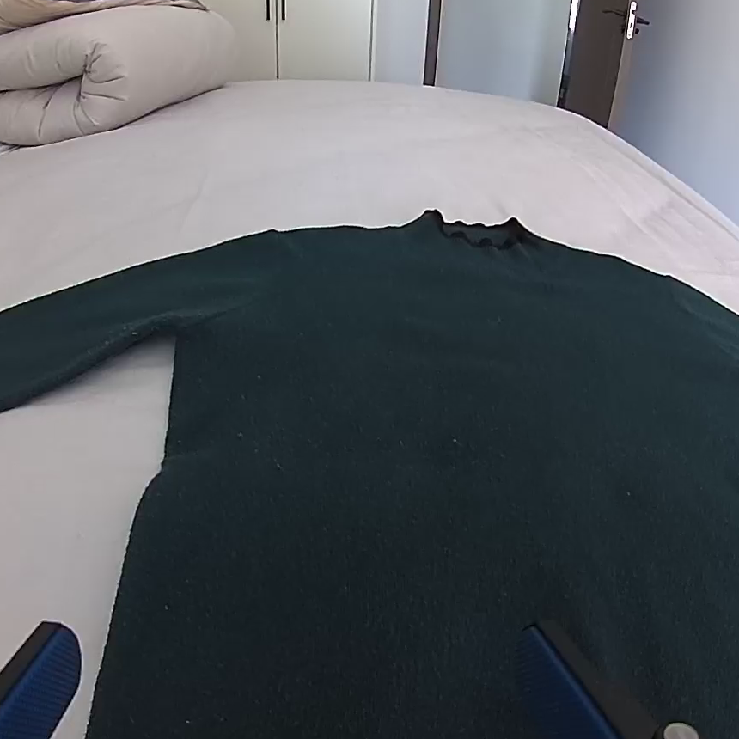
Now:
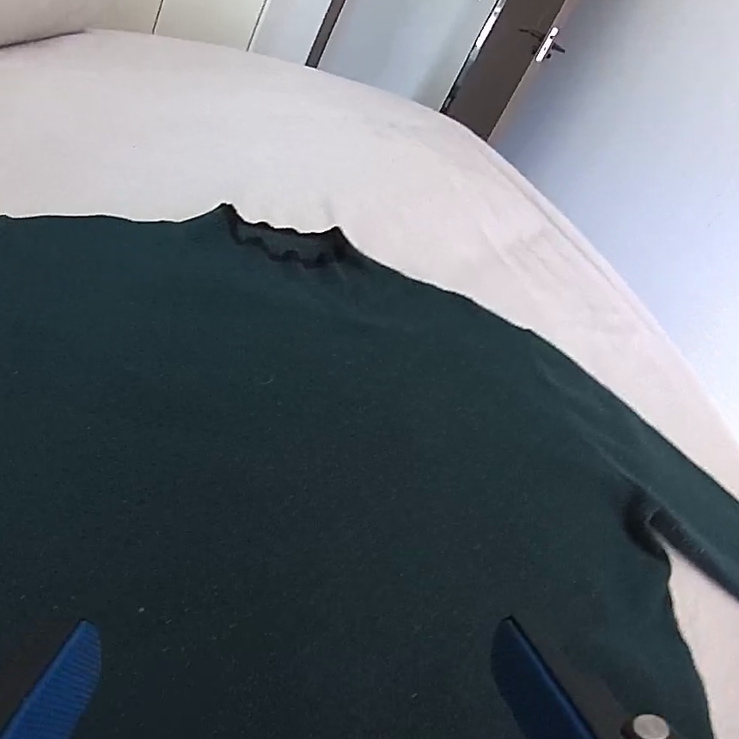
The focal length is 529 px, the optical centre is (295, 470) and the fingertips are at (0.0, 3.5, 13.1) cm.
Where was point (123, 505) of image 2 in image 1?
[425, 394]
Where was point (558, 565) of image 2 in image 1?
[711, 425]
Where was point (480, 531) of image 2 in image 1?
[654, 404]
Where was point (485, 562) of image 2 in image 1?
[661, 421]
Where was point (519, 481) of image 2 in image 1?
[676, 374]
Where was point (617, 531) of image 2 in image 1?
out of view
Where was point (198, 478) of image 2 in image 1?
[467, 378]
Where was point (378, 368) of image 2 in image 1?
[566, 310]
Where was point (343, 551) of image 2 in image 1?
[567, 415]
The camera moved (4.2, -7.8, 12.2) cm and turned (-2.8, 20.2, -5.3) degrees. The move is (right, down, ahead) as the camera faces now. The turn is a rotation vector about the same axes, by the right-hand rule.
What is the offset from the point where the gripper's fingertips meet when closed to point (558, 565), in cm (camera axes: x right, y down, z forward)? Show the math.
In image 1: (711, 425)
Lens distortion: too large to triangulate
Depth ≈ 25.3 cm
Right of the camera ≈ 13.9 cm
Down from the camera ≈ 5.1 cm
From the fingertips = (right, down, depth) - fingertips = (13.9, 5.1, 25.3) - (0.0, 3.5, 13.1) = (13.9, 1.6, 12.2) cm
If I closed now, would that point be between the fingertips? no
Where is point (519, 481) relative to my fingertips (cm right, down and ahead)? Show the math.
In image 1: (676, 374)
Lens distortion: too large to triangulate
Depth ≈ 28.5 cm
Right of the camera ≈ 12.9 cm
Down from the camera ≈ 0.6 cm
From the fingertips = (right, down, depth) - fingertips = (12.9, 0.6, 28.5) - (0.0, 3.5, 13.1) = (12.9, -2.9, 15.4) cm
If I closed now, would that point be between the fingertips? no
